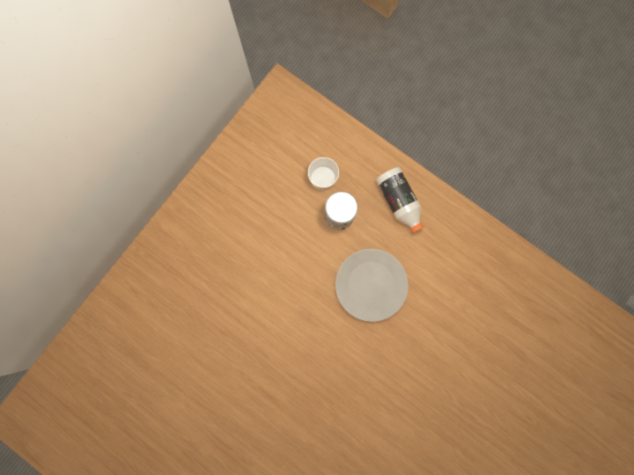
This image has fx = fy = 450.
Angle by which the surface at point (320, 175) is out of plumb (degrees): 90
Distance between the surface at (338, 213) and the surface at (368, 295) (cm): 22
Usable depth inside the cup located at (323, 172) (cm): 6
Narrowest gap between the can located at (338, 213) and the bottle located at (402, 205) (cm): 8
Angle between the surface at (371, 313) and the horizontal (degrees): 24
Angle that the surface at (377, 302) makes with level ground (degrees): 1
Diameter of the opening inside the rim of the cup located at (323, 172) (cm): 7
